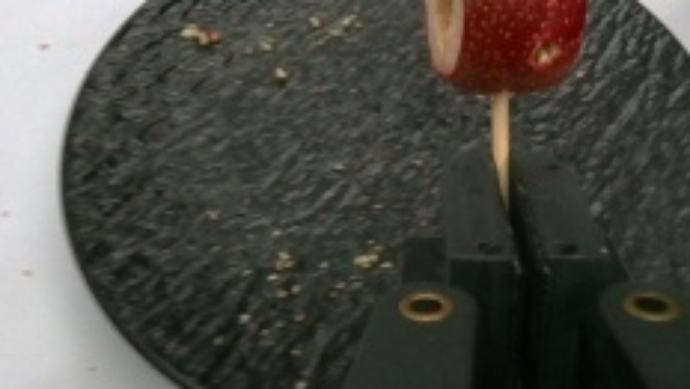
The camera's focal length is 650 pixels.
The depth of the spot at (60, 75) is 25 cm.
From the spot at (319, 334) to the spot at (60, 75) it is 15 cm.
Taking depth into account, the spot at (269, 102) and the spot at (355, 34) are 5 cm apart.
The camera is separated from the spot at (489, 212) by 8 cm.
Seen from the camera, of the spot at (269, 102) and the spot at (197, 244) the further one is the spot at (269, 102).
